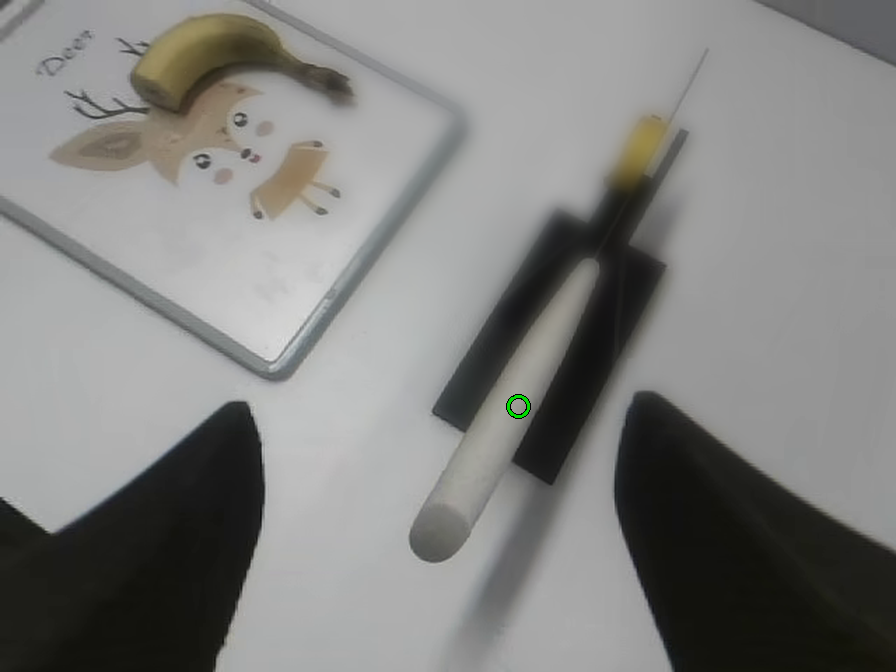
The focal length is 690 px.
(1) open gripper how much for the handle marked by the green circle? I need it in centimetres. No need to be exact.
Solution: 2 centimetres
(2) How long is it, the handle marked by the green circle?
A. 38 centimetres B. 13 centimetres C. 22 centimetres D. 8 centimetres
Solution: B
